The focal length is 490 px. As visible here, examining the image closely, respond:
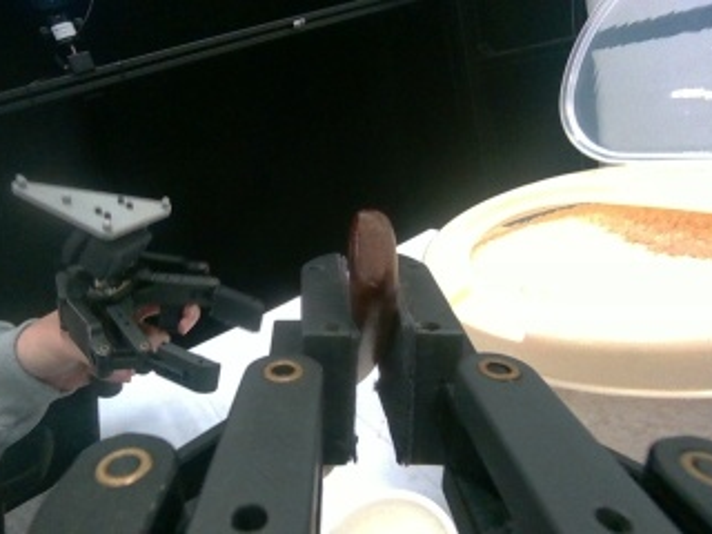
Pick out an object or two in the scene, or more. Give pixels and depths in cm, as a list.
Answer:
- spoon [370, 261]: 8.8 cm

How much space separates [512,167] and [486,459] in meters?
1.611

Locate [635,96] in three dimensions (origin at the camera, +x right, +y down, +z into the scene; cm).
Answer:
(16.6, -10.2, 30.1)

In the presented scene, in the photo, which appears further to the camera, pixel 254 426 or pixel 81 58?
pixel 81 58

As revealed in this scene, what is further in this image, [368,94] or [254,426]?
[368,94]

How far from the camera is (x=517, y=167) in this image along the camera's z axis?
5.103ft

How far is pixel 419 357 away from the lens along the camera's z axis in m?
0.077

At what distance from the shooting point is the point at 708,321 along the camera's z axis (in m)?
0.172

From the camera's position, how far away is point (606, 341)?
0.179 meters

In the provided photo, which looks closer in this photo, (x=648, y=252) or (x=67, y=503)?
(x=67, y=503)

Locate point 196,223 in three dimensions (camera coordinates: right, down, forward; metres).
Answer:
(-0.396, -0.108, 1.174)

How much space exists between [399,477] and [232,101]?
1.033 m

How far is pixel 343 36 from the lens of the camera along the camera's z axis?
1.260 metres

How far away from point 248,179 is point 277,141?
12.4 centimetres

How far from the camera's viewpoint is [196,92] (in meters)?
1.096

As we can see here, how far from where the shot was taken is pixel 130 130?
1043 mm

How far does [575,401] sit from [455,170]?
1433mm

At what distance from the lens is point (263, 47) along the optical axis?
45.47 inches
